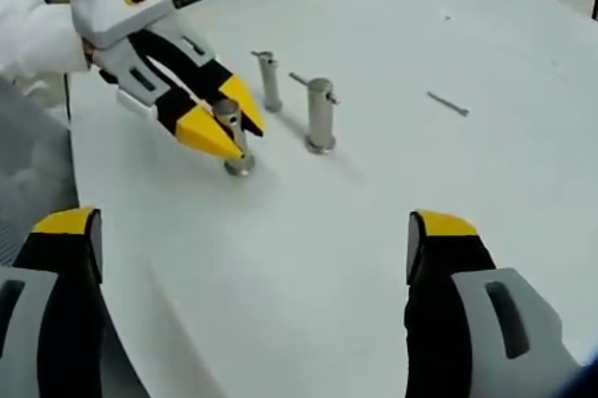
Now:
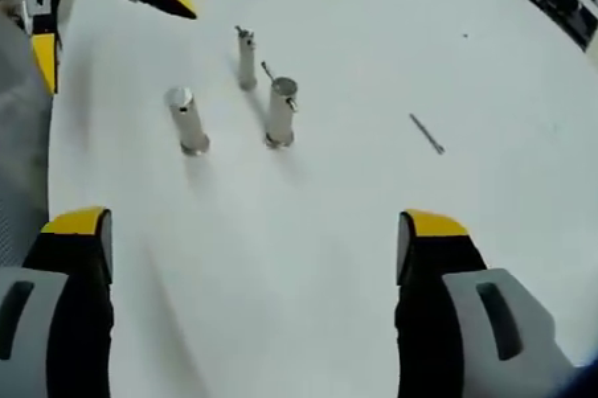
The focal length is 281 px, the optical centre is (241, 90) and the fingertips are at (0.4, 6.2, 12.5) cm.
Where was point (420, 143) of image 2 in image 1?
[444, 112]
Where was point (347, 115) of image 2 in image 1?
[374, 109]
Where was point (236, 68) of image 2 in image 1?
[260, 93]
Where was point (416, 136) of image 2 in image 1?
[438, 109]
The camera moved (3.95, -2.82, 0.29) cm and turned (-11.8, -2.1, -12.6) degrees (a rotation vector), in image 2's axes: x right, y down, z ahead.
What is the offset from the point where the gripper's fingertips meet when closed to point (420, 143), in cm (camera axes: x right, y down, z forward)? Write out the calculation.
Same point in image 1: (444, 112)
Lens distortion: too large to triangulate
Estimated depth ~ 22.2 cm
Right of the camera ~ 16.9 cm
Down from the camera ~ 5.0 cm
From the fingertips = (right, down, depth) - fingertips = (16.9, 5.0, 22.2) - (0.4, 6.2, 12.5) = (16.5, -1.2, 9.7) cm
If I closed now, would that point be between the fingertips? no
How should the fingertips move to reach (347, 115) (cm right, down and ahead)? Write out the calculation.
Same point in image 1: (374, 109)
Lens distortion: too large to triangulate
Estimated depth ~ 25.1 cm
Right of the camera ~ 10.0 cm
Down from the camera ~ 2.4 cm
From the fingertips = (right, down, depth) - fingertips = (10.0, 2.4, 25.1) - (0.4, 6.2, 12.5) = (9.6, -3.8, 12.6) cm
If I closed now, would that point be between the fingertips? no
